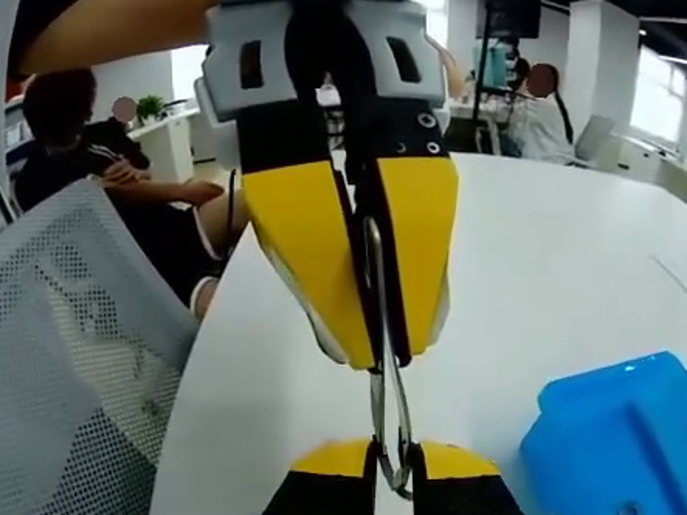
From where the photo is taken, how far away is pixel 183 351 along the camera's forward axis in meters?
0.250

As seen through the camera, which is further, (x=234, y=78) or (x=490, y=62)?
(x=490, y=62)

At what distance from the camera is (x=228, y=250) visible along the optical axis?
89.4cm

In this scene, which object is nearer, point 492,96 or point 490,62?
point 490,62

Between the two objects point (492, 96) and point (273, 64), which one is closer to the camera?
point (273, 64)

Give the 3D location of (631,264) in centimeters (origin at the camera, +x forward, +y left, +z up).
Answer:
(30.6, -37.2, 0.3)

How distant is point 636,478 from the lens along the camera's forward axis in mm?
103

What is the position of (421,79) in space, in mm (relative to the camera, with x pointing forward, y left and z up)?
(88, -21, 55)

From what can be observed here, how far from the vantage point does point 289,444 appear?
0.544ft

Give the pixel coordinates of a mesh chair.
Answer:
[39, 411]

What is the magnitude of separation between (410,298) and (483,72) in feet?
6.553

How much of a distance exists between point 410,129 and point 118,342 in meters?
0.252

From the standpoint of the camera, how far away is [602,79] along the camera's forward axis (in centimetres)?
260.3

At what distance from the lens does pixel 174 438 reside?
166 mm

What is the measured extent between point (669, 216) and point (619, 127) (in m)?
3.980

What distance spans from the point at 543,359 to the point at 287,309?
0.209m

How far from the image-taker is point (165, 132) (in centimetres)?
271.5

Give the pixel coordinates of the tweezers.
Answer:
(388, 365)

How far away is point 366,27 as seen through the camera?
0.094m
